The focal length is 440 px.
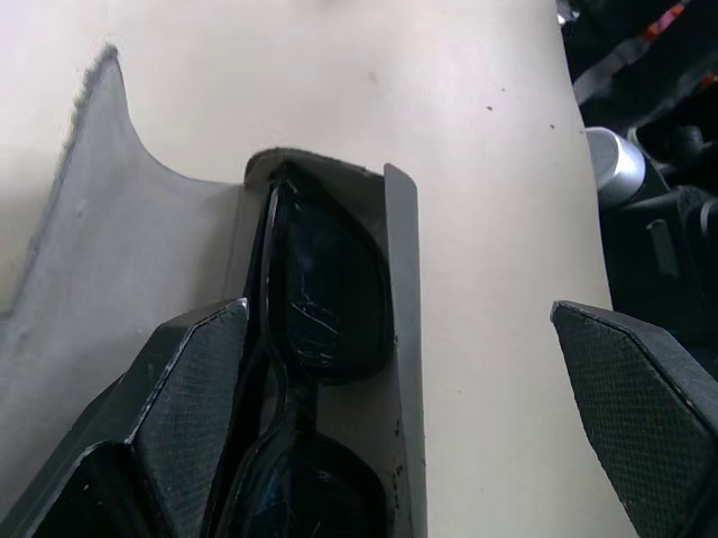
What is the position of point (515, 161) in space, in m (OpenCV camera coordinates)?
(0.070, -0.049, 0.197)

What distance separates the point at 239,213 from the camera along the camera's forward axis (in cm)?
13.1

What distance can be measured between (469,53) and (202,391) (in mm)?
212

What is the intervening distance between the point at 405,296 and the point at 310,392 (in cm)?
3.7

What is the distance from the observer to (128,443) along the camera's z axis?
0.184ft

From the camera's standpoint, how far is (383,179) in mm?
130

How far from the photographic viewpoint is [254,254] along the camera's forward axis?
111 millimetres

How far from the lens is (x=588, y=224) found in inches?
7.79

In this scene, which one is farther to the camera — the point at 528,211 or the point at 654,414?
the point at 528,211

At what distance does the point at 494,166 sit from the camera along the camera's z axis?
7.49 inches

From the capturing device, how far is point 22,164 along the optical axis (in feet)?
0.344

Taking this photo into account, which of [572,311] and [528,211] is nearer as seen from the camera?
[572,311]

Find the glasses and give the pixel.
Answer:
(320, 336)

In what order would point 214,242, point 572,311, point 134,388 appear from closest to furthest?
point 134,388 < point 572,311 < point 214,242

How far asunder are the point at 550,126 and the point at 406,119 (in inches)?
3.39

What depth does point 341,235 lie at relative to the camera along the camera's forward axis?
0.126m

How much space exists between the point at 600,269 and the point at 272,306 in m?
0.149

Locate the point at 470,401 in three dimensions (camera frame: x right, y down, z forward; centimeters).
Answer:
(3.3, 3.9, 13.2)
